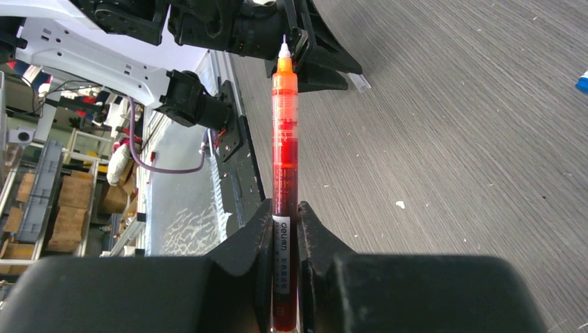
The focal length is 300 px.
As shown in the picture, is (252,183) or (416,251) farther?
(252,183)

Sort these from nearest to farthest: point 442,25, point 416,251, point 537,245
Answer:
point 537,245 < point 416,251 < point 442,25

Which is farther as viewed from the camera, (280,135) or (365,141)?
(365,141)

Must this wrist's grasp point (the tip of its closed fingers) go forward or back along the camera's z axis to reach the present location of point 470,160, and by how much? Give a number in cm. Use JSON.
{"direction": "forward", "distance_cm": 11.6}

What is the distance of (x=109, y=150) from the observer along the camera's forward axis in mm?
4208

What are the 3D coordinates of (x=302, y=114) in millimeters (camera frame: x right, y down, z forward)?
(19, -86, 459)

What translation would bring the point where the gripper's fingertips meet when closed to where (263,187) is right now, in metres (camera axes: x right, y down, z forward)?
(-0.040, 0.010, 0.339)

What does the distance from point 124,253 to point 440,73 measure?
37.78 inches

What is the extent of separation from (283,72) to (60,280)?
3.60 inches

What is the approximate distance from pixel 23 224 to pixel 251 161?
368.1 cm

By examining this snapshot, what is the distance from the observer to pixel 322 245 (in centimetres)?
8.9

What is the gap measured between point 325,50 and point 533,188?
227 mm

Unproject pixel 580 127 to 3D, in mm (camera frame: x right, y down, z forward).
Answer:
(210, -31, 215)

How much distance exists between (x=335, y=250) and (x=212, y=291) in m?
0.05

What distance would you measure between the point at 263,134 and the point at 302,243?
0.45 m

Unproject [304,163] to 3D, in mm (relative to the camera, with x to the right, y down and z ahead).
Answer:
(19, -10, 430)

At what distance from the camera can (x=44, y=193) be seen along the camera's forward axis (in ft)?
10.77

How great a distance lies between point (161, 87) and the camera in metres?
0.51

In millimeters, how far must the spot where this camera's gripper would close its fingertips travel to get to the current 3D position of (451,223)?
189

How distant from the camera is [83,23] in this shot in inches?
11.92

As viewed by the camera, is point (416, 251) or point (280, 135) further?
point (416, 251)

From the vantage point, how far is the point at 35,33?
1.286 ft

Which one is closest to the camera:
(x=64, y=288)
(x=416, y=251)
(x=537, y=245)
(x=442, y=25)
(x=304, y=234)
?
(x=64, y=288)

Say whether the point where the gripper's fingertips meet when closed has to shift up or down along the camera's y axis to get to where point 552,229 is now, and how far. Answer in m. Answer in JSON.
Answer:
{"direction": "down", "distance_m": 0.024}

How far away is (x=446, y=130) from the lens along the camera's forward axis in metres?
0.29

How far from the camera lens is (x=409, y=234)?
291 millimetres

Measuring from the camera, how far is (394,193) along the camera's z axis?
1.027 ft
